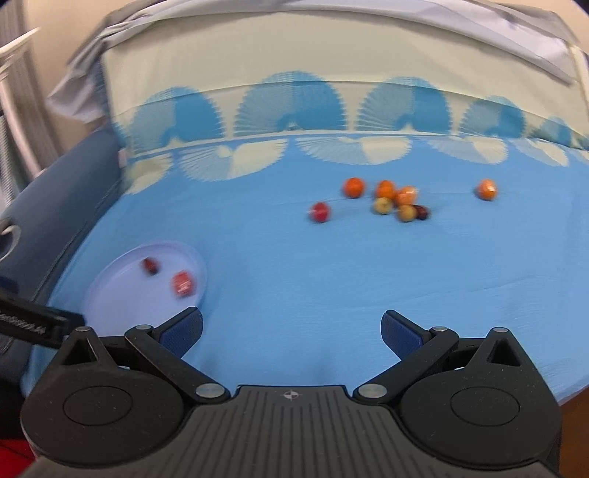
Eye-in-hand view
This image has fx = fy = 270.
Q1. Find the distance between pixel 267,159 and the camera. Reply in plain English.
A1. 59 cm or so.

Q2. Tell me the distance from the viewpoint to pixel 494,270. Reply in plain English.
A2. It's about 30 cm away.

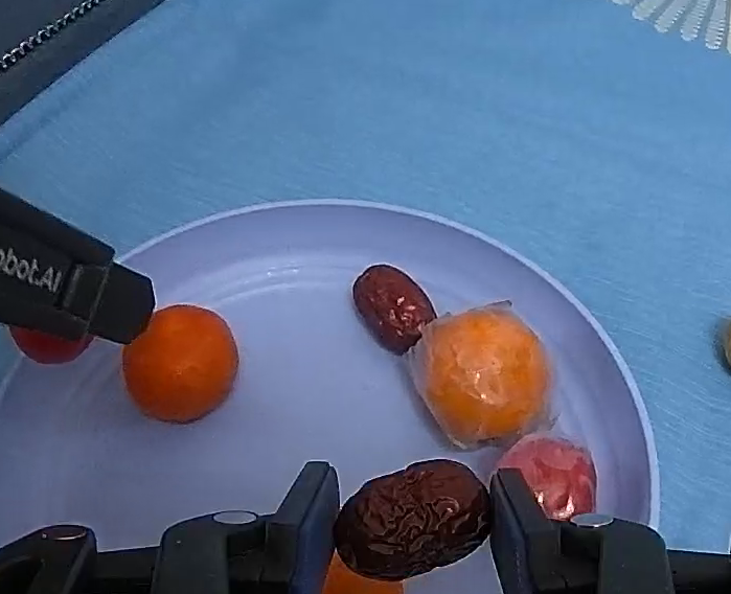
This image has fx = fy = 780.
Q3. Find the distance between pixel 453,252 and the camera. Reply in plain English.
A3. 26 cm or so.

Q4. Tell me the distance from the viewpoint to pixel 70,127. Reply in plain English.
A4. It's about 34 cm away.

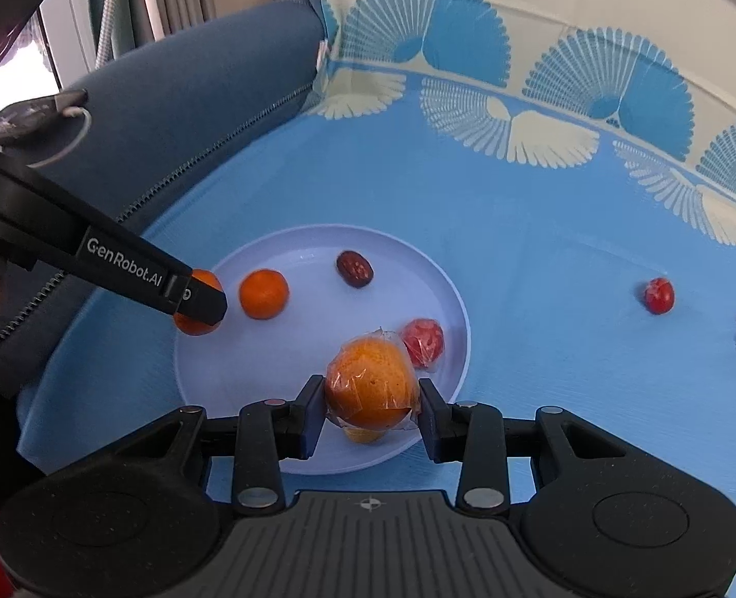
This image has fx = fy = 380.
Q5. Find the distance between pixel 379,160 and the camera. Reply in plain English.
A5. 42 cm or so.

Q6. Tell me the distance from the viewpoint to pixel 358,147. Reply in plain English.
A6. It's about 44 cm away.

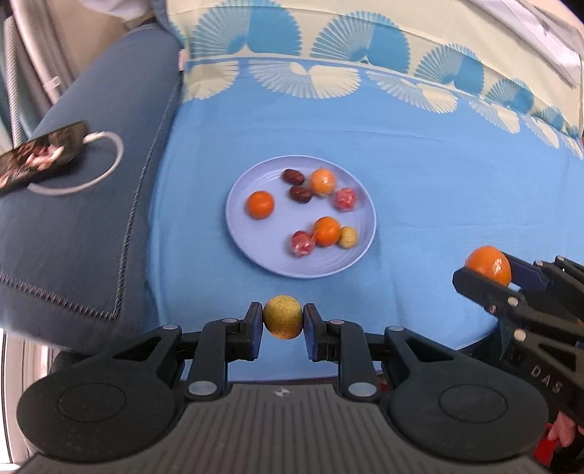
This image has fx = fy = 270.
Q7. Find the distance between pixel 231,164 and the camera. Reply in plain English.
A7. 41 cm or so.

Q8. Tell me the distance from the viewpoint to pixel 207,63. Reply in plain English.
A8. It's about 52 cm away.

